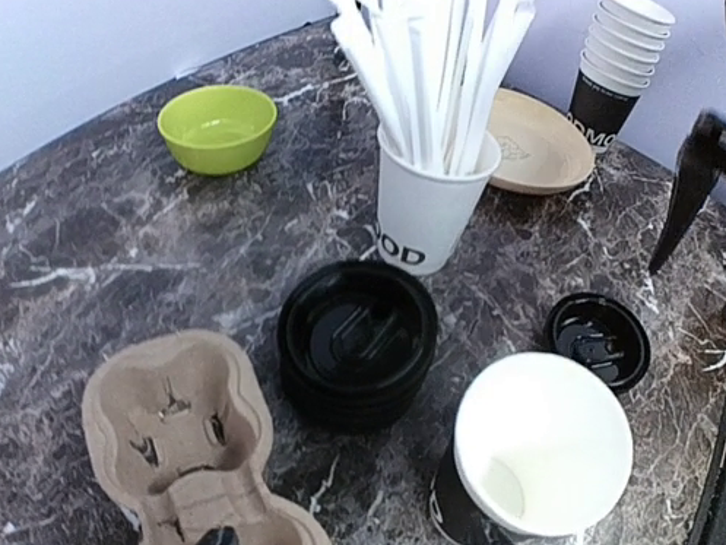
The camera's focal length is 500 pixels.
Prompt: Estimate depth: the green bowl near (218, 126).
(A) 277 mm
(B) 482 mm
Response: B

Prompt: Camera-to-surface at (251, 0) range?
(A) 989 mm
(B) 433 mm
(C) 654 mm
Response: C

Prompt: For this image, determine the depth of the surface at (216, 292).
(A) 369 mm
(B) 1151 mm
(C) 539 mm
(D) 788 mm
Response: A

